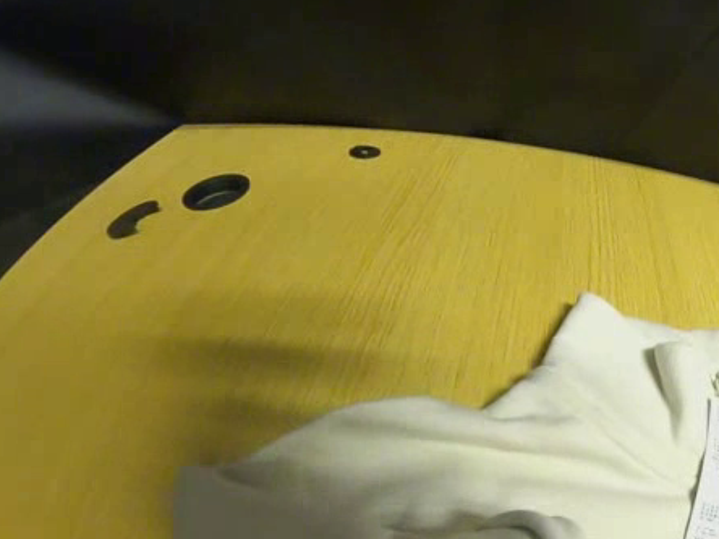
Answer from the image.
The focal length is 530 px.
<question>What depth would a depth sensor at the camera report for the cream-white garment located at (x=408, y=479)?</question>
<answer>0.168 m.</answer>
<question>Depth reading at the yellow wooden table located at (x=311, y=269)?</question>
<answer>0.330 m.</answer>
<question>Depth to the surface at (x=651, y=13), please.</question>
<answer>0.258 m.</answer>
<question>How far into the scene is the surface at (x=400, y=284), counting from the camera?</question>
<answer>0.310 m.</answer>
